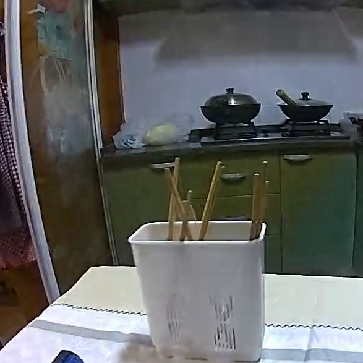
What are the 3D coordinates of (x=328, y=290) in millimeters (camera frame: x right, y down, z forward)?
(227, 165, 541)

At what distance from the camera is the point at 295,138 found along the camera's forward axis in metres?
1.813

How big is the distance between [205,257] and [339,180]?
1.593 metres

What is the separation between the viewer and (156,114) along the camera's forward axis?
2.351 m

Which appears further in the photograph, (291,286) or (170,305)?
(291,286)

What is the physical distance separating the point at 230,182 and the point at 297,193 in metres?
0.335

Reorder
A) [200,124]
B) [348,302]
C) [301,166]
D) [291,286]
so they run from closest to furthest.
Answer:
1. [348,302]
2. [291,286]
3. [301,166]
4. [200,124]

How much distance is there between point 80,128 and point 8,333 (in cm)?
112.3

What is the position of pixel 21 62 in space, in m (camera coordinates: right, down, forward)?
(-0.558, -0.427, 1.200)

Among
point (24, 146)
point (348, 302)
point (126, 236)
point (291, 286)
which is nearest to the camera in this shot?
point (348, 302)

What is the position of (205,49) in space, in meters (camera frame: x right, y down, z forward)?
(0.127, -0.821, 2.257)

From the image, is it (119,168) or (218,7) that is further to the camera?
(218,7)

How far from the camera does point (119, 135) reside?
6.871 feet

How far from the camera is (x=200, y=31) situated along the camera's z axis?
7.344 ft

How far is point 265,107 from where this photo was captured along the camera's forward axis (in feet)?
7.485

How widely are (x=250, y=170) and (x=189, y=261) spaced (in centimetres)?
147.7

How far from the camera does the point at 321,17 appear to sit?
214.2cm

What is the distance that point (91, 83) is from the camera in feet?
6.143

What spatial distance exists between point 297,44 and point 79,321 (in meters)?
2.144

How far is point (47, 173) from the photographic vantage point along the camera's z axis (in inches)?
53.84

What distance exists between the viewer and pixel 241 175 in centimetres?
183.2

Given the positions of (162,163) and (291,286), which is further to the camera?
(162,163)

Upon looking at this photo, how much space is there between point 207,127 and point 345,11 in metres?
1.176
